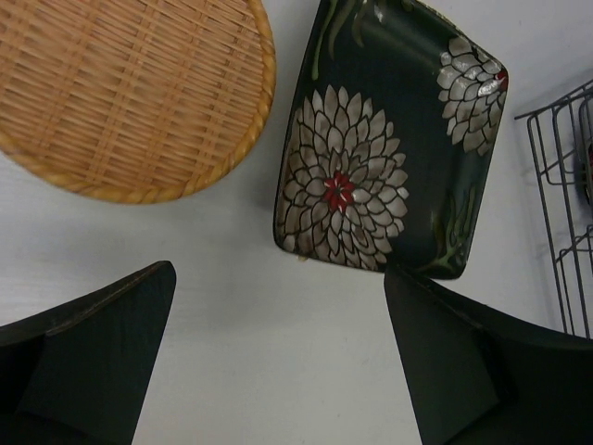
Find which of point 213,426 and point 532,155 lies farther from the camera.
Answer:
point 532,155
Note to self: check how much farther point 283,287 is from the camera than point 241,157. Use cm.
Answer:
5.2
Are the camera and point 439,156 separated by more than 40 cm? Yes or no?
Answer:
no
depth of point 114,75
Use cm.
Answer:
21.2
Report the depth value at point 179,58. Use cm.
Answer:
22.6
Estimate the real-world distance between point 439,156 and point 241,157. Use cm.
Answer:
16.7
